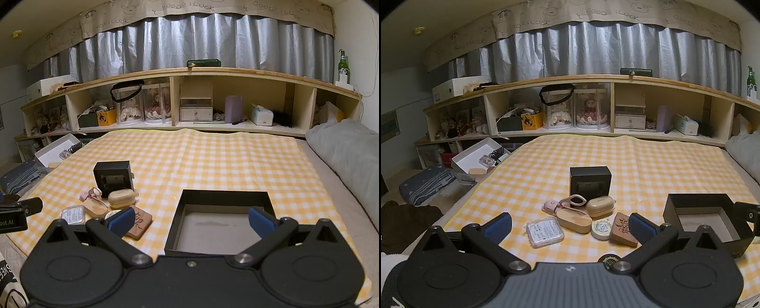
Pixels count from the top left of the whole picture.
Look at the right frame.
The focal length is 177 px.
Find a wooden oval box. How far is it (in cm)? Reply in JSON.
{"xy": [574, 220], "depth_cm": 39.7}
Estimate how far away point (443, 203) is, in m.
0.834
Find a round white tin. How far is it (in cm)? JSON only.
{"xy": [601, 229], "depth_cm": 38.2}
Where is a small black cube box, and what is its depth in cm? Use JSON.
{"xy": [590, 184], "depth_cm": 45.1}
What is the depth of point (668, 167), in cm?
61.4
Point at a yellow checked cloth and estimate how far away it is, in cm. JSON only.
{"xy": [641, 161], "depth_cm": 66.3}
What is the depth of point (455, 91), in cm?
84.4
